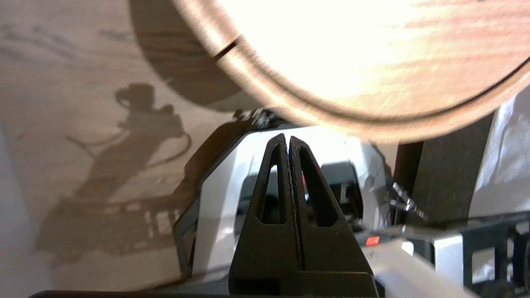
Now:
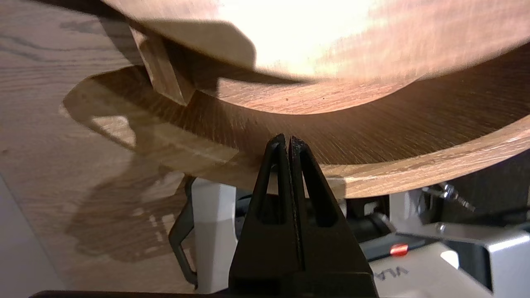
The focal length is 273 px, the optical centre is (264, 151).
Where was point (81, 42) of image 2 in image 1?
[114, 49]
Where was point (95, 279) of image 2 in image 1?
[80, 270]
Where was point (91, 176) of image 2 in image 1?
[96, 169]
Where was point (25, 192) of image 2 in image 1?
[29, 177]
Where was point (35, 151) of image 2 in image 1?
[47, 140]
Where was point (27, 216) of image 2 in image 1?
[25, 201]
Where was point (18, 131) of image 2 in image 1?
[36, 119]
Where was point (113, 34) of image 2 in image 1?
[146, 45]
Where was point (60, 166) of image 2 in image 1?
[68, 156]
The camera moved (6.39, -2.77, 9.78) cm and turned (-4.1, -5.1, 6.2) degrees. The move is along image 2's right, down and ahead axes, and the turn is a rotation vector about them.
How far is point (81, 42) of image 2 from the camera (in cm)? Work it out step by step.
In image 1: (114, 49)
Lens distortion: small
Without the rotation = (114, 49) rotated by (4.1, 5.1, -6.2) degrees = (130, 47)
Disparity in x = 130 - 81 = 49 px
Pixels from centre = 130 - 264 = -134 px
Depth = (focal length · move right - pixels from centre · move ahead) / disparity = (273 · 6.39 - (-134) · 9.78) / 49 = (1744.47 - (-1310.52)) / 49 = 3054.99 / 49 = 62.3 cm
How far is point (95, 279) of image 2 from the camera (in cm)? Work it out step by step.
In image 1: (80, 270)
Lens distortion: small
Without the rotation = (80, 270) rotated by (4.1, 5.1, -6.2) degrees = (130, 258)
Disparity in x = 130 - 95 = 35 px
Pixels from centre = 130 - 264 = -134 px
Depth = (focal length · move right - pixels from centre · move ahead) / disparity = (273 · 6.39 - (-134) · 9.78) / 35 = (1744.47 - (-1310.52)) / 35 = 3054.99 / 35 = 87.3 cm
